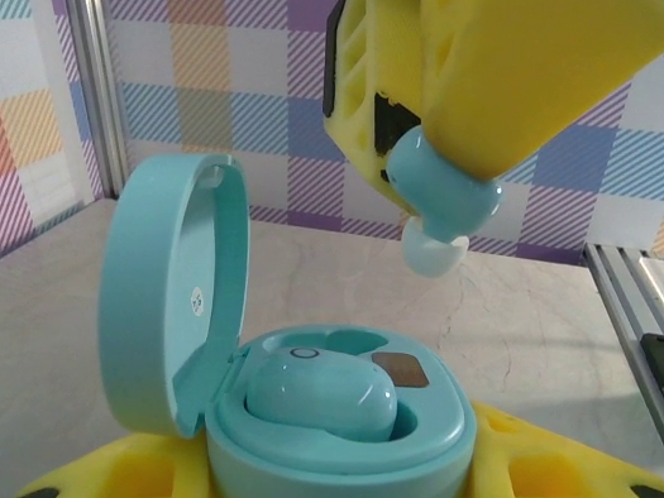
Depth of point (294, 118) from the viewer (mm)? Looks like 720 mm.
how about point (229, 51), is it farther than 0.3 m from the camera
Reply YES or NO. YES.
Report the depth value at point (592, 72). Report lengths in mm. Roughly 71 mm from the viewpoint.
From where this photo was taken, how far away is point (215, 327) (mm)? The depth is 96 mm.
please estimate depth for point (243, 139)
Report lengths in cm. It's 75.4 cm away.
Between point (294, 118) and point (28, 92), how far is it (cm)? ~35.1 cm
